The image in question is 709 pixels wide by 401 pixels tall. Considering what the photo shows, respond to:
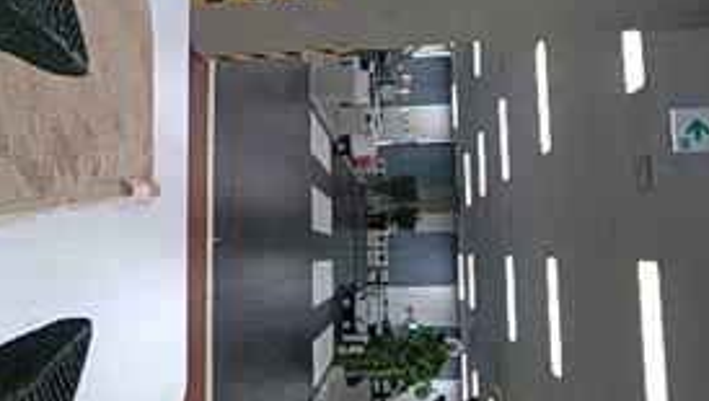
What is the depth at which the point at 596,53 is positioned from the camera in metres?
4.90

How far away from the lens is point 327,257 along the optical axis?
7794mm

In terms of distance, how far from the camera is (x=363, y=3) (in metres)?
2.43

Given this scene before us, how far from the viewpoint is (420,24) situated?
267.4cm

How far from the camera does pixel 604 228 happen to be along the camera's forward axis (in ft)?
15.72

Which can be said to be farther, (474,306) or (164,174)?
(474,306)

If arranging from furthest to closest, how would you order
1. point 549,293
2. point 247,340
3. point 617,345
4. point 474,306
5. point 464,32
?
point 474,306 → point 549,293 → point 617,345 → point 247,340 → point 464,32

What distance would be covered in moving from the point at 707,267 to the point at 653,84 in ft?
4.17

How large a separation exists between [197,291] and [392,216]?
782.3cm

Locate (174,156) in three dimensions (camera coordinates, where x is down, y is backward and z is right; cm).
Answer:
(-4.8, -59.8, -19.7)

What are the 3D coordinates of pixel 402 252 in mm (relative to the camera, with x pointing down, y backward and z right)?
(952, -10519, 852)

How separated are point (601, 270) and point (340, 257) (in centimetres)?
508.3

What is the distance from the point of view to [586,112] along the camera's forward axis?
5175 millimetres

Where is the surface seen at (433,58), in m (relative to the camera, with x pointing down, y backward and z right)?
(-2.582, -10.320, 1.401)

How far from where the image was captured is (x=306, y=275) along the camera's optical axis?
623.2 cm

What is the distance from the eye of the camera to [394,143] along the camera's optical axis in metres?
10.61

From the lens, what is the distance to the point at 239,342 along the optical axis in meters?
3.65

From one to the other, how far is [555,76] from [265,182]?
353.0cm

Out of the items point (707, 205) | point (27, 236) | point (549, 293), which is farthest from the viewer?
point (549, 293)

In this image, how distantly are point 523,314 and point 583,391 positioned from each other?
255.8 centimetres

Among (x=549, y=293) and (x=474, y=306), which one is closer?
(x=549, y=293)

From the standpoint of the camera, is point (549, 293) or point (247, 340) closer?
point (247, 340)

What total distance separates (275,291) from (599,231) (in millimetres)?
2779
